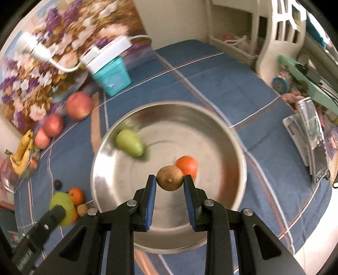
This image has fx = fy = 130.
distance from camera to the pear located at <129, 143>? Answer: I'd estimate 18.8 centimetres.
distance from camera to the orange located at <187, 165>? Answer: I'd estimate 15.8 centimetres.
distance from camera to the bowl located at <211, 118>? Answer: I'd estimate 18.0 centimetres.
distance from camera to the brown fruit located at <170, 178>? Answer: I'd estimate 11.0 centimetres.
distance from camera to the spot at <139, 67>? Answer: I'd estimate 32.7 centimetres.
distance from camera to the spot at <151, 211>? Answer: I'd estimate 8.1 centimetres.
